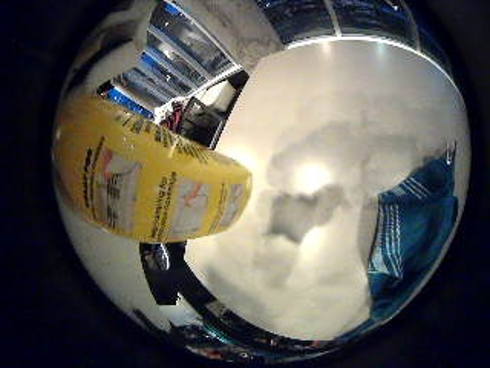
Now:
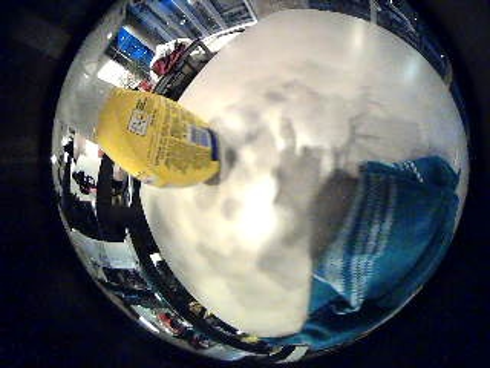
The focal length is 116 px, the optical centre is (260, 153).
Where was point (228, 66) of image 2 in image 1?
[247, 134]
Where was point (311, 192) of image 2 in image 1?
[353, 225]
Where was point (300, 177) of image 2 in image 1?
[343, 218]
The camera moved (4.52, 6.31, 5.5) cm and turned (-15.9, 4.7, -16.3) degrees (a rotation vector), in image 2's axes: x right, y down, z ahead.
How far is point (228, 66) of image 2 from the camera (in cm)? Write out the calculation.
Same point in image 1: (247, 134)
Lens distortion: too large to triangulate
Depth ≈ 23.6 cm
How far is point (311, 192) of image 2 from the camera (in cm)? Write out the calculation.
Same point in image 1: (353, 225)
Lens distortion: too large to triangulate
Depth ≈ 11.2 cm
